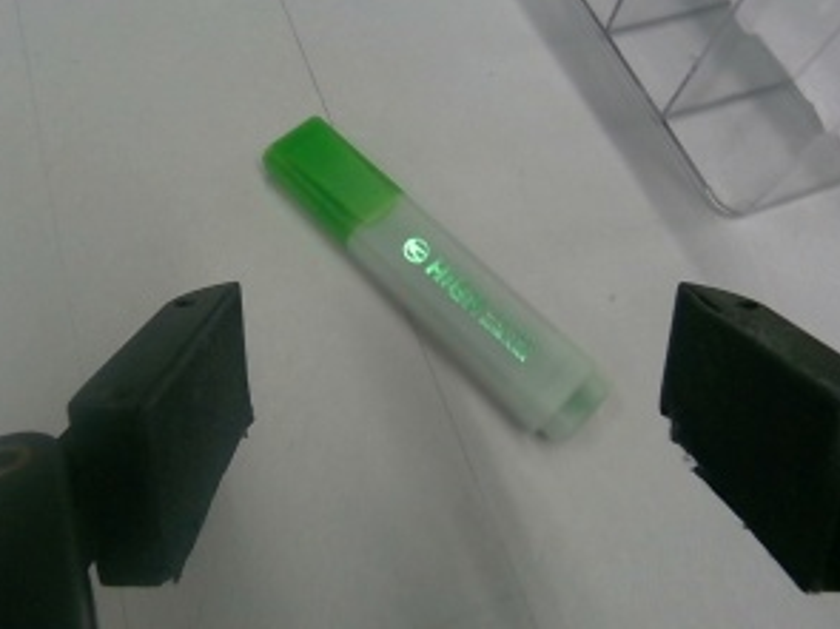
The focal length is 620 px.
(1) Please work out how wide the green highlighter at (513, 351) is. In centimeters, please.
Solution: 2.3
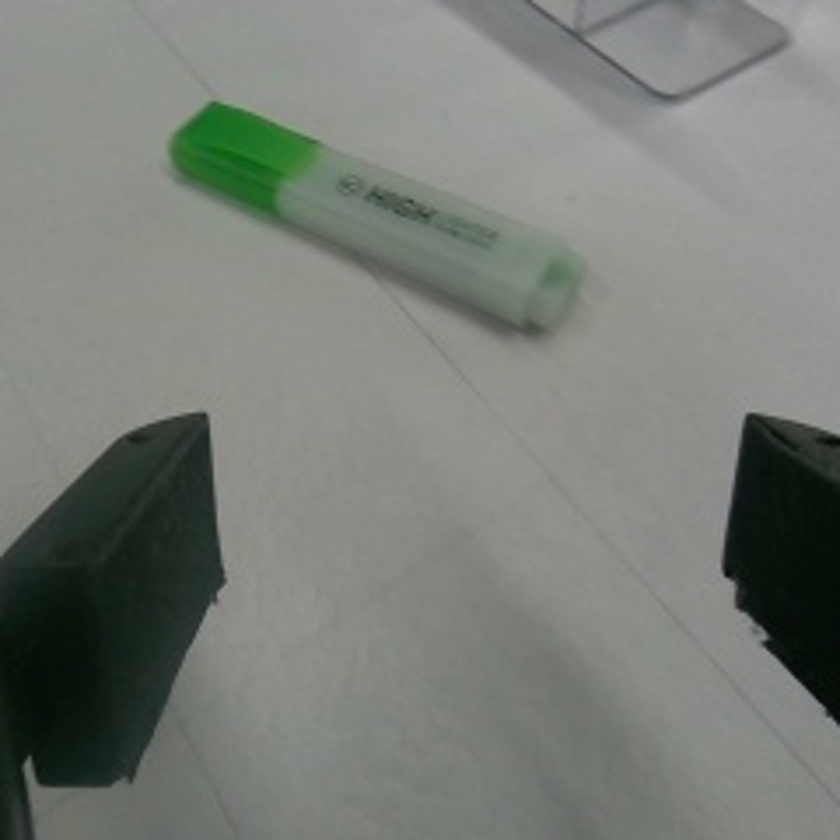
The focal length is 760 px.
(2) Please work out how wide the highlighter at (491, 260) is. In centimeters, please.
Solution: 2.4
